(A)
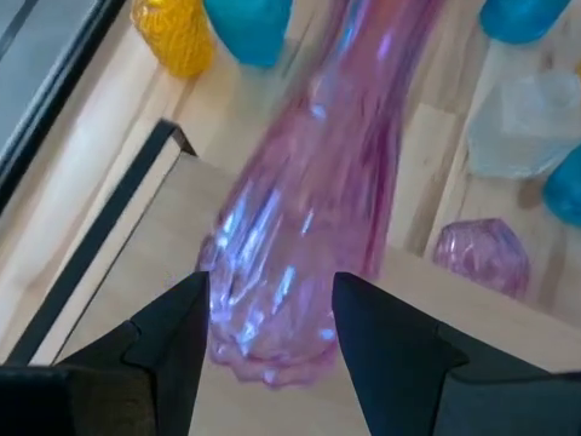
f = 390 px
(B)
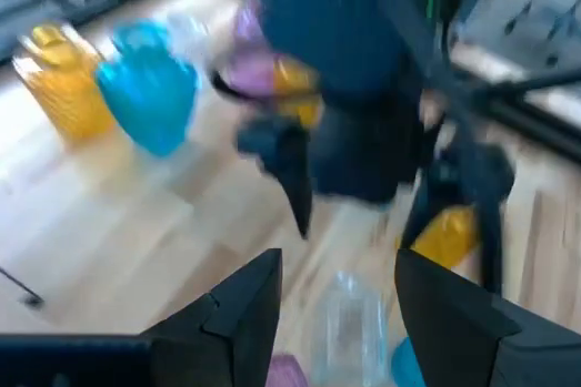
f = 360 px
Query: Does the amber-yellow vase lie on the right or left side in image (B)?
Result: left
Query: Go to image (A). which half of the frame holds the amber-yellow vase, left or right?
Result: left
